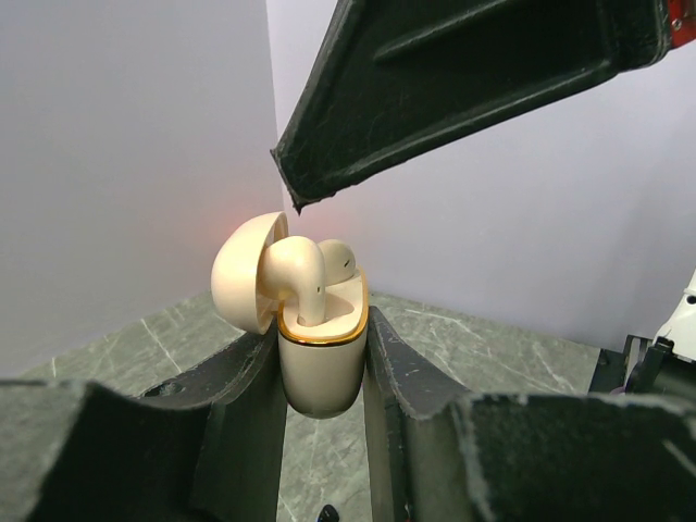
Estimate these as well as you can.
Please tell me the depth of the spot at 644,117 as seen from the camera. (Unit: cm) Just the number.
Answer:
55.0
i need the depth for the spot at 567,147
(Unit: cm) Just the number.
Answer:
61.4
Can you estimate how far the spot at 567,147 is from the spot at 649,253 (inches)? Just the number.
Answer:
7.5
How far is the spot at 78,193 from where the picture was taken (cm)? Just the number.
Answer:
65.5
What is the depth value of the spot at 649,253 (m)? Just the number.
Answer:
0.599
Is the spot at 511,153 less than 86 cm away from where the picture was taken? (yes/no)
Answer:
yes
